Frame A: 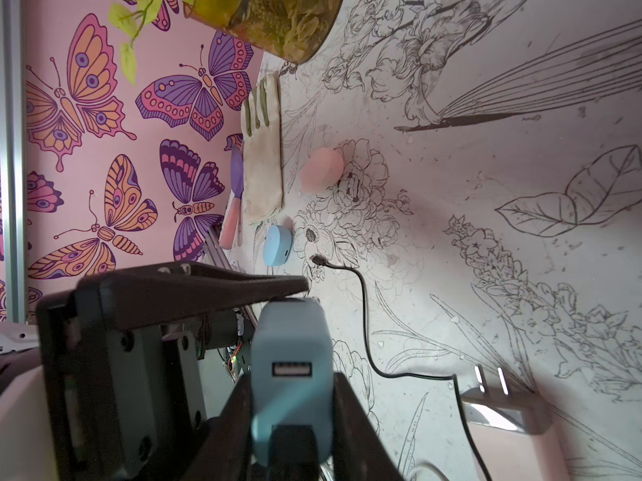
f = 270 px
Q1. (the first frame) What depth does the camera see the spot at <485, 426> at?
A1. 17.5 centimetres

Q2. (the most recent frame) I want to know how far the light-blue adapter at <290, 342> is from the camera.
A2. 8.4 centimetres

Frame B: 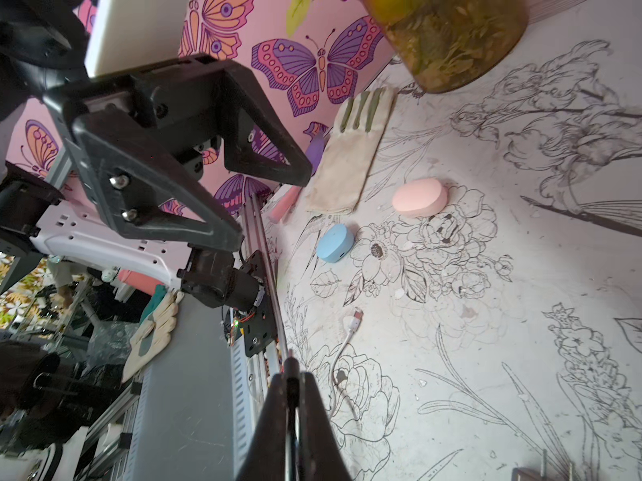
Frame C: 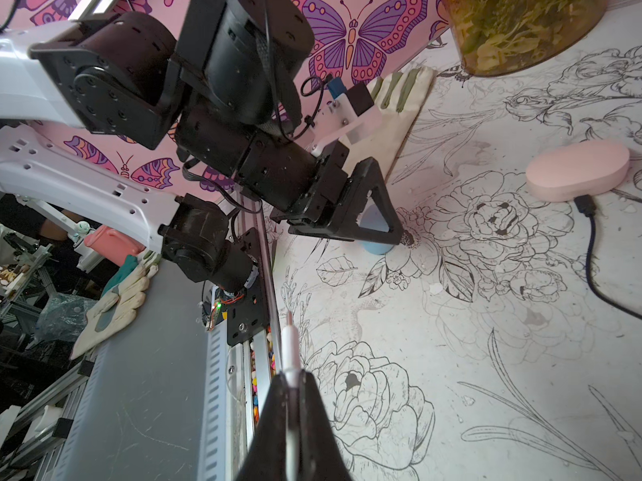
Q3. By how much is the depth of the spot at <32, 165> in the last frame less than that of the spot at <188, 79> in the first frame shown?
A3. 29.0 centimetres

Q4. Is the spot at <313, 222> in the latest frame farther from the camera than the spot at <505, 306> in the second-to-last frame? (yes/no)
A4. No

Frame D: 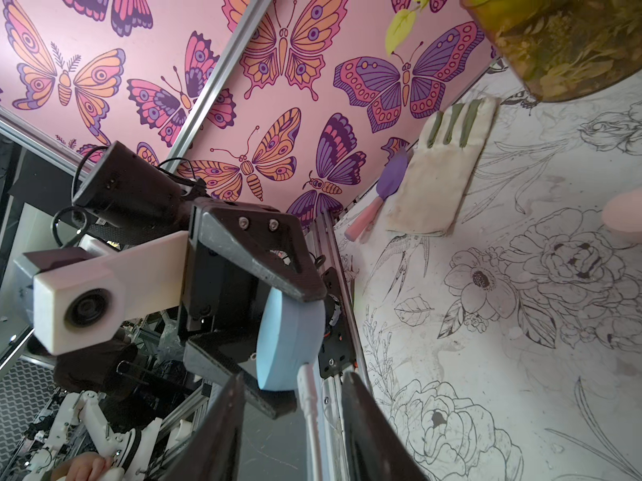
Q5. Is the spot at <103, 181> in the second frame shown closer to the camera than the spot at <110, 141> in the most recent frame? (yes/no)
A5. Yes

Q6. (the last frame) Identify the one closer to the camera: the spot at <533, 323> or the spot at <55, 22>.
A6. The spot at <533, 323>

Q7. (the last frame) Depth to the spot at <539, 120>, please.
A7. 39.3 centimetres

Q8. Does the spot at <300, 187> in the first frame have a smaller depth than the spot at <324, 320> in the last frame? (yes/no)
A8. No

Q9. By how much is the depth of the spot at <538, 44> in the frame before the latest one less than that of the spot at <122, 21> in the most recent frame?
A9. 13.5 centimetres

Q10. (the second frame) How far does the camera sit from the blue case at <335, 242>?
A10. 39.6 centimetres

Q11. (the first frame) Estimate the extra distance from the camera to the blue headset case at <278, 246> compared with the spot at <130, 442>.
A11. 28.4 centimetres

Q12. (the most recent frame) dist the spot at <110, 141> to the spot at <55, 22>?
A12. 21.5 centimetres

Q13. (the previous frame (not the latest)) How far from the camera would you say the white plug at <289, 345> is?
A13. 9.7 centimetres

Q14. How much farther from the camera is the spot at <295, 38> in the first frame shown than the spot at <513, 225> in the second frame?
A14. 8.4 centimetres

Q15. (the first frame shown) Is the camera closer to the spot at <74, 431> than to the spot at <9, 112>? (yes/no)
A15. Yes

